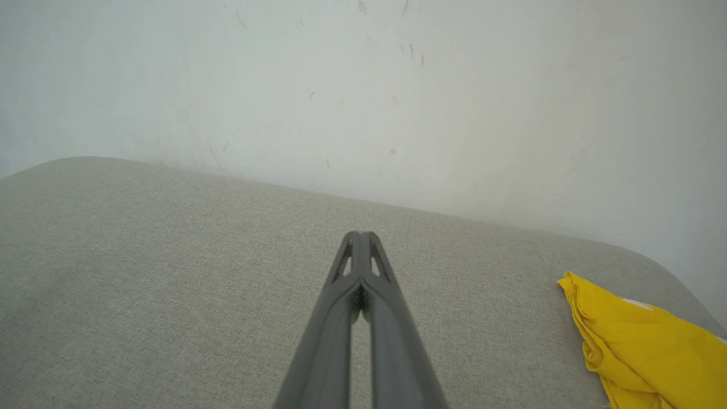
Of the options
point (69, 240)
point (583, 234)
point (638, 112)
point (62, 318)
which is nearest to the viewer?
point (62, 318)

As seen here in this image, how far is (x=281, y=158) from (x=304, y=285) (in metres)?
0.364

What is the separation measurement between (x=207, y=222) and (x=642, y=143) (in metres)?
0.633

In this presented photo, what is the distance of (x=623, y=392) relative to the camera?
205 mm

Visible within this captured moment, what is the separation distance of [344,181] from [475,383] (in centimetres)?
42.3

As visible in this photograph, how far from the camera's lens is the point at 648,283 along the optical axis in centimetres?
34.2

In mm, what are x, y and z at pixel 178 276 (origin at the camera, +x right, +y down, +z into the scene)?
(-177, 70, 269)

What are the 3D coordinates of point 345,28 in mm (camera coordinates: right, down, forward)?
(-24, -265, 418)

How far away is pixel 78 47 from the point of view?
54.0 cm

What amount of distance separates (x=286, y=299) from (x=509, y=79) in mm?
421

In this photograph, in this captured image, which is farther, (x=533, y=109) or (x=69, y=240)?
(x=533, y=109)

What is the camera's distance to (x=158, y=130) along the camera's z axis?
61.0 cm

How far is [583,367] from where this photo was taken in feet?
0.753

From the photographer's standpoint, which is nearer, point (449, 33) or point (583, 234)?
point (449, 33)

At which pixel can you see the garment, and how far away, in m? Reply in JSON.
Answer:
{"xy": [648, 347], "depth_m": 0.217}

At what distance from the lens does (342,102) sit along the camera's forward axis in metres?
0.483

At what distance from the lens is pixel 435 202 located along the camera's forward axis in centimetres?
54.9

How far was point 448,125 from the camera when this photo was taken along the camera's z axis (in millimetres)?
465
